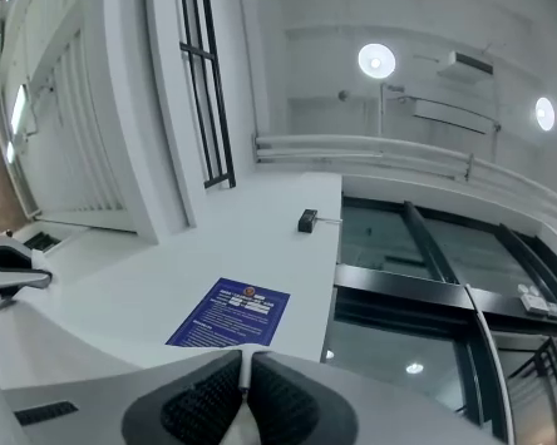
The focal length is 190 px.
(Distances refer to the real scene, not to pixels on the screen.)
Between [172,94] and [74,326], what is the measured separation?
4.401 ft

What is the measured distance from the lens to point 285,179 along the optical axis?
2366 mm

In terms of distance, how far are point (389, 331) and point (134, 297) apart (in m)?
1.346

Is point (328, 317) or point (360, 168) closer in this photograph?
point (328, 317)

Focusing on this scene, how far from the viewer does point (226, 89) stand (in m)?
2.100

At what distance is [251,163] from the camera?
2.968m

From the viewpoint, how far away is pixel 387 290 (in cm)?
99.2

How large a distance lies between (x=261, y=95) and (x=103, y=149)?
2.440 metres

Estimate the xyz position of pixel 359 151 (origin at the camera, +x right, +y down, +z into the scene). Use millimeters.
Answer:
(1168, -1041, 2688)

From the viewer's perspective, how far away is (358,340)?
895mm

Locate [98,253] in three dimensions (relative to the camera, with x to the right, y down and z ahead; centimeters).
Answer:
(-126.5, 17.3, 97.3)

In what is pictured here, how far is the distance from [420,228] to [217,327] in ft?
7.364

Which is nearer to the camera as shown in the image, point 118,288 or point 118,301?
point 118,301

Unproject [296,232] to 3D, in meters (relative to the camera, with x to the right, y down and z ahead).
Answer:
(0.104, 0.056, 1.092)

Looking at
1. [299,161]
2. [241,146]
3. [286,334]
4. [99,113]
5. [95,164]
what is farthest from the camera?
[299,161]

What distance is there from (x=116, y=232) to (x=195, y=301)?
132.0 centimetres

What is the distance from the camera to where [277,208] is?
4.797ft

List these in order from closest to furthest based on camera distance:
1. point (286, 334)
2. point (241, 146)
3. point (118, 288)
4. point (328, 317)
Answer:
point (286, 334), point (328, 317), point (118, 288), point (241, 146)

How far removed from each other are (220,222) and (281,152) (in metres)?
2.053

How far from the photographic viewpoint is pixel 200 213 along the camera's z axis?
1.300 meters

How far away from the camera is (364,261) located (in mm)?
1655

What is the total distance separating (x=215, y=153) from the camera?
190.1 centimetres

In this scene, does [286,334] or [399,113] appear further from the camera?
[399,113]
